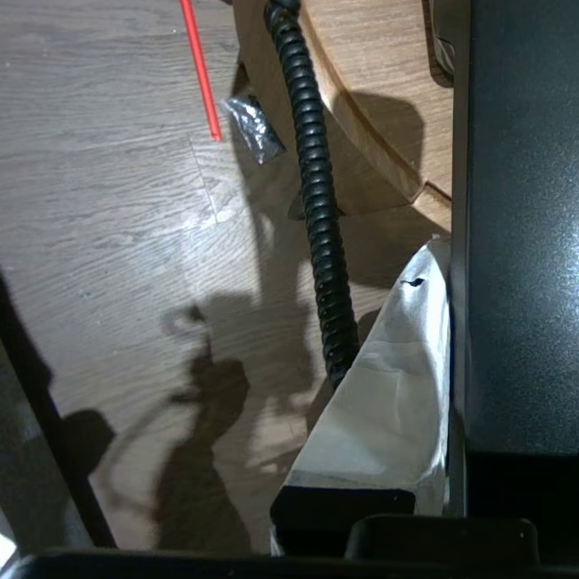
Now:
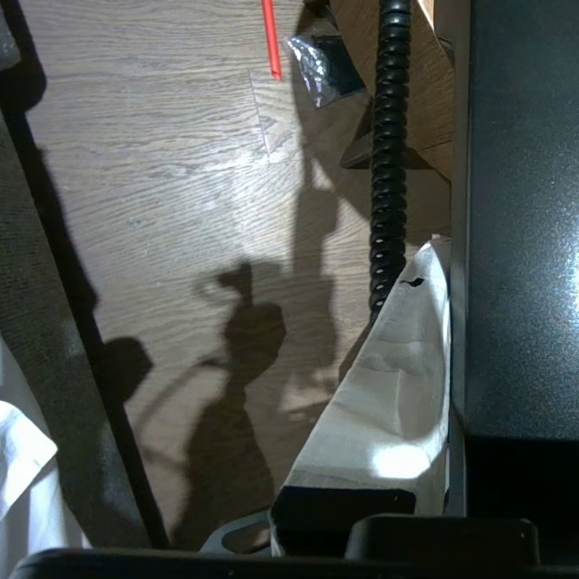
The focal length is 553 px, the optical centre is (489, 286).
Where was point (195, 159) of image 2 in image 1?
[141, 226]
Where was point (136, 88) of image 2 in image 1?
[75, 162]
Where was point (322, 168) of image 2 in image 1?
[270, 221]
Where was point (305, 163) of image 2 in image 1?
[253, 219]
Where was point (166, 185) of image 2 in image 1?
[114, 254]
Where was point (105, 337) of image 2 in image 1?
[62, 413]
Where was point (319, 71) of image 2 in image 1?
[259, 129]
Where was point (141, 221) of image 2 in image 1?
[91, 293]
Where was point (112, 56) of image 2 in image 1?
[48, 134]
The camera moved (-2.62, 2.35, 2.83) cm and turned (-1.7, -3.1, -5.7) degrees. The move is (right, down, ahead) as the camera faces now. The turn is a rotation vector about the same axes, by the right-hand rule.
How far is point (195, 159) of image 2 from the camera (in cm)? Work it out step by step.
Match in image 1: (141, 226)
Lens distortion: small
With the camera's turn undone = (141, 226) rotated by (1.7, 3.1, 5.7) degrees = (188, 180)
Disparity in y = 180 − 159 = 21 px
Pixels from centre = 180 − 286 = -106 px
Depth = (focal length × move down − pixels from centre × move ahead) ÷ disparity = (553 × 2.35 − (-106) × 2.83) ÷ 21 = (1299.55 − (-299.98)) ÷ 21 = 1599.53 ÷ 21 = 76.2 cm
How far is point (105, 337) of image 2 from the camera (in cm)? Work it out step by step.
Match in image 1: (62, 413)
Lens distortion: small
With the camera's turn undone = (62, 413) rotated by (1.7, 3.1, 5.7) degrees = (101, 352)
Disparity in y = 352 − 337 = 15 px
Pixels from centre = 352 − 286 = 66 px
Depth = (focal length × move down − pixels from centre × move ahead) ÷ disparity = (553 × 2.35 − 66 × 2.83) ÷ 15 = (1299.55 − 186.78) ÷ 15 = 1112.77 ÷ 15 = 74.2 cm
